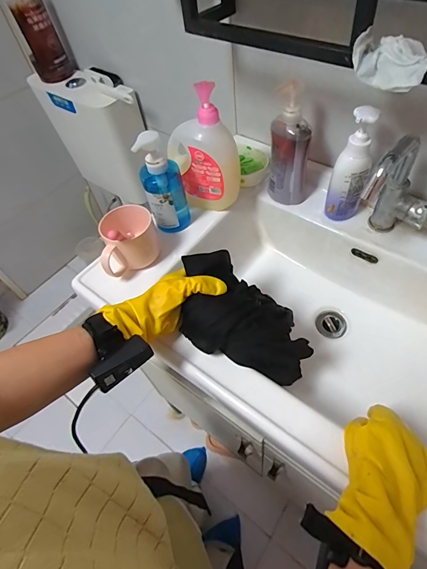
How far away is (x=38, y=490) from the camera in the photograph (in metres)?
0.25

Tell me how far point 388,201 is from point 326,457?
42.0 centimetres

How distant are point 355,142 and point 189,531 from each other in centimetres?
58.4

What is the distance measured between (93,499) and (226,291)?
287mm

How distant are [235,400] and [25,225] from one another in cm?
159.3

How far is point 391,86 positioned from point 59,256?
1.75 meters

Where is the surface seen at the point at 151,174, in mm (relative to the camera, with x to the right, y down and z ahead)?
(-106, -192, 569)

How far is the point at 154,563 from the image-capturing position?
29.2 centimetres

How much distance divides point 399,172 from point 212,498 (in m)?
1.11

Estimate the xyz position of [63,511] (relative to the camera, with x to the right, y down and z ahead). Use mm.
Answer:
(-102, 155, 260)

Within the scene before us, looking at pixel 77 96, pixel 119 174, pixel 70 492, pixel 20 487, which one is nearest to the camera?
pixel 20 487

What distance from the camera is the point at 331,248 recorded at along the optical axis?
26.17 inches

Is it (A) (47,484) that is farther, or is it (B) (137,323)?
(B) (137,323)

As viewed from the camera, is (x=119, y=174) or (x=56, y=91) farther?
(x=119, y=174)

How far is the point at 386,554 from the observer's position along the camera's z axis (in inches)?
11.91

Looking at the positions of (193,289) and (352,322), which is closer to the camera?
(193,289)

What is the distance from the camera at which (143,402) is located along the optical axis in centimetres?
134.7

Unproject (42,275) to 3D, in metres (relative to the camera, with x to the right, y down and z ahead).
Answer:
(-0.872, -0.062, 1.806)

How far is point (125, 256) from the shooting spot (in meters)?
0.57

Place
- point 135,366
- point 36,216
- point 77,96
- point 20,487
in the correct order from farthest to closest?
point 36,216, point 77,96, point 135,366, point 20,487

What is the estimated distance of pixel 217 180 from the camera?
1.994ft

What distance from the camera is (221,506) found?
1143 mm

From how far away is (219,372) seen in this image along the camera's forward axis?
49.5 centimetres
